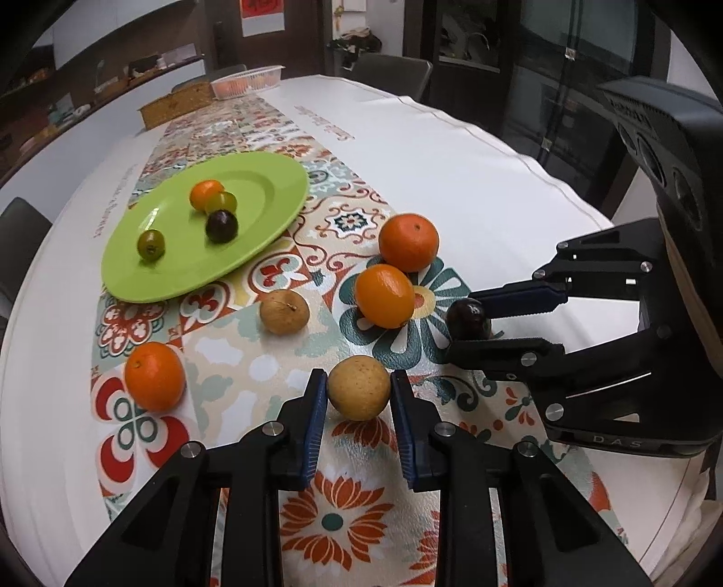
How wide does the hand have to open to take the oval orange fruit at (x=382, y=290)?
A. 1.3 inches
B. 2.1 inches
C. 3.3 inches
A
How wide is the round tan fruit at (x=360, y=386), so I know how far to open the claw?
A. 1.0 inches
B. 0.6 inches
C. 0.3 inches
A
